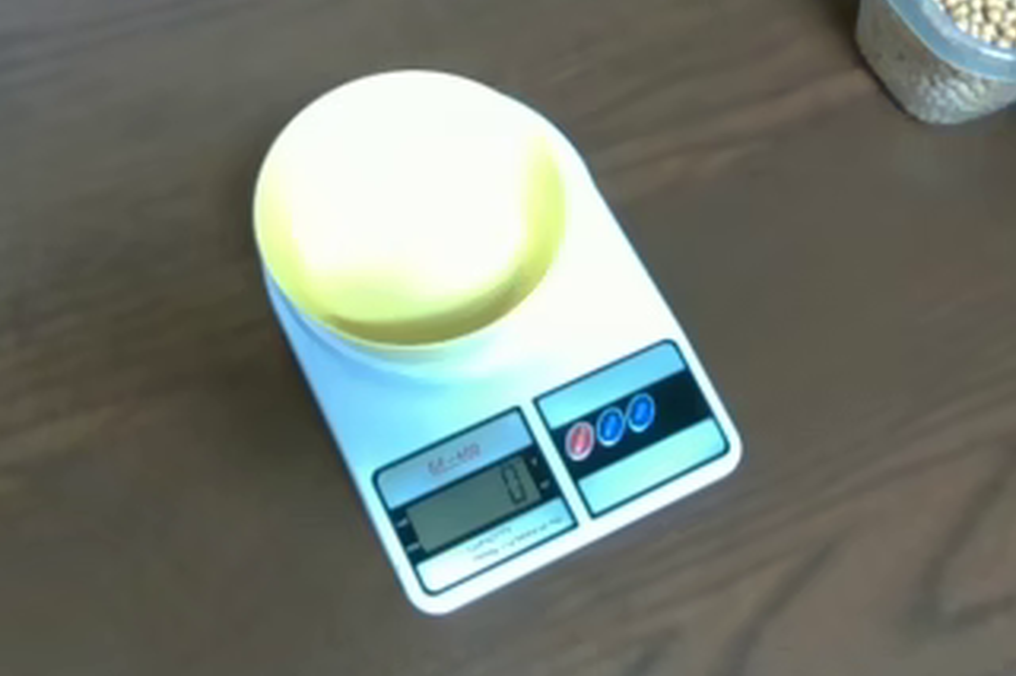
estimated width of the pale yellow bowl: 11.8 centimetres
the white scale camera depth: 42.4 centimetres
